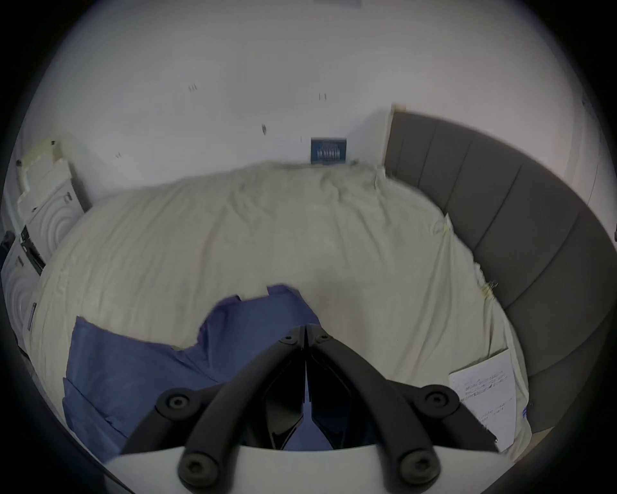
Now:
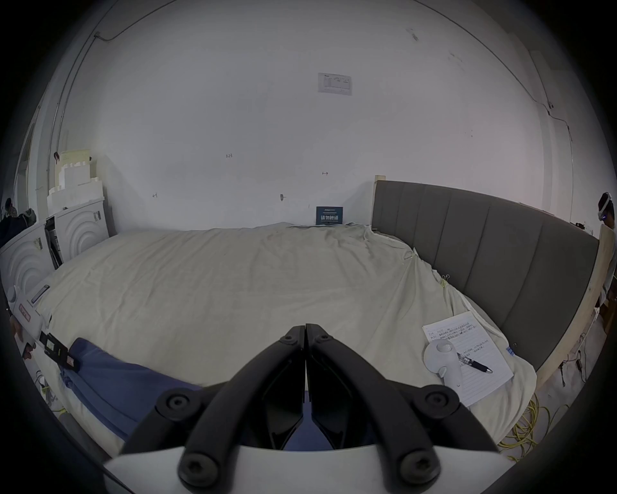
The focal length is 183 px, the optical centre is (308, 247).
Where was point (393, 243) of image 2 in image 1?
[417, 201]
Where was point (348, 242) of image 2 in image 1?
[352, 193]
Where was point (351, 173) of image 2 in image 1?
[359, 97]
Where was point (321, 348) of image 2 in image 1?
on the gripper
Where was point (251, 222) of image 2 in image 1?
[228, 164]
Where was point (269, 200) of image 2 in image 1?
[248, 134]
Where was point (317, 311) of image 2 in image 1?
hidden
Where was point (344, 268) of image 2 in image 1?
[345, 246]
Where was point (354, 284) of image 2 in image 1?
[359, 286]
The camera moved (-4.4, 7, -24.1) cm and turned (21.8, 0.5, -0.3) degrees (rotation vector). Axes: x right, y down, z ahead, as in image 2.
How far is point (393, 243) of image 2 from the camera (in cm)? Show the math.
Match in image 1: (417, 201)
Lens distortion: too large to triangulate
Estimated depth ~ 72.8 cm
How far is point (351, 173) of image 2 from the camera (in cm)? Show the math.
Match in image 1: (359, 97)
Lens distortion: too large to triangulate
Estimated depth ~ 109.9 cm
